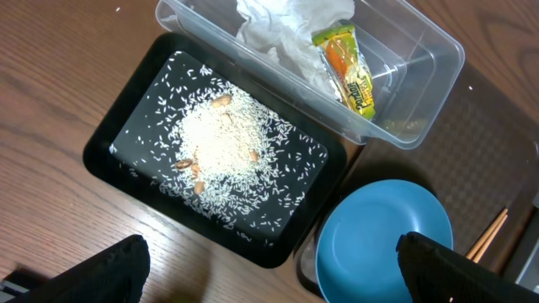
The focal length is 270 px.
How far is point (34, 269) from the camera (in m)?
0.333
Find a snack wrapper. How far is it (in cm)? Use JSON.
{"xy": [335, 42], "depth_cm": 32.9}
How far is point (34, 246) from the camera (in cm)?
33.1
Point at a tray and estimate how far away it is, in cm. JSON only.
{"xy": [472, 163], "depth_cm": 43.2}
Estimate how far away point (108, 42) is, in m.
0.328
